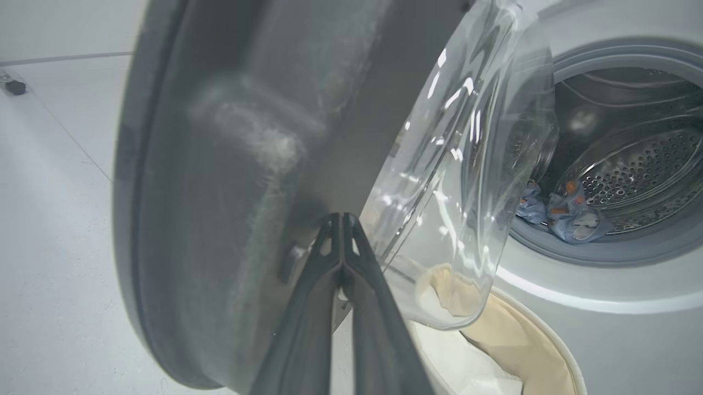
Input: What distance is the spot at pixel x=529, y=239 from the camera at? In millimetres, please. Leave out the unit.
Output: 497
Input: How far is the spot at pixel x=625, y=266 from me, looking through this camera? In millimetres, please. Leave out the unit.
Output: 418
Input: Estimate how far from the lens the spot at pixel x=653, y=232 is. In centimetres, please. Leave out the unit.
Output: 40.8
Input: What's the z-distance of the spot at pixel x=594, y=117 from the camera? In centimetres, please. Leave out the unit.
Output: 64.1
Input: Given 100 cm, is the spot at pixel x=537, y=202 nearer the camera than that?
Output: yes
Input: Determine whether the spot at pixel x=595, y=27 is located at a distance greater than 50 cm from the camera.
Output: no
